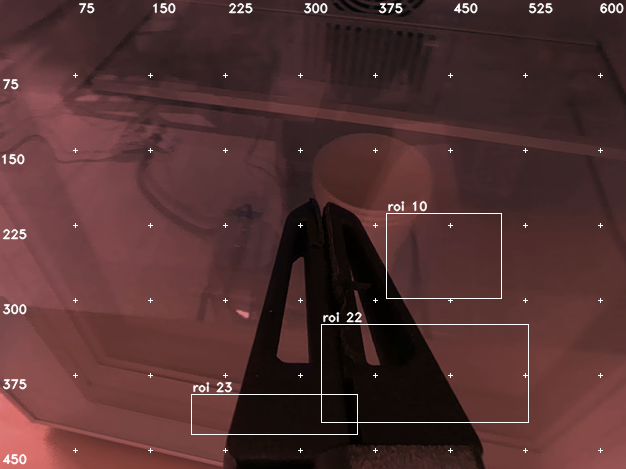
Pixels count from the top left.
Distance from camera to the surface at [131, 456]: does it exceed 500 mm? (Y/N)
N
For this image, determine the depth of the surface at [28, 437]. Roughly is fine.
About 325 mm.
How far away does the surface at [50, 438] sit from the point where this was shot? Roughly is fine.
The surface at [50, 438] sits about 324 mm away.
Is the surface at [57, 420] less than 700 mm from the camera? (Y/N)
Y
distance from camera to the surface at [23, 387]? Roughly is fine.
Around 306 mm.
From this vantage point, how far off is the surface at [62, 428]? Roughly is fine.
326 mm.
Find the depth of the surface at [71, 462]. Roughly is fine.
Estimated at 315 mm.
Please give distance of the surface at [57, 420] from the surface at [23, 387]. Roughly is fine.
Approximately 38 mm.
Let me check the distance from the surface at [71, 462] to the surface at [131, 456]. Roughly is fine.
I get 41 mm.
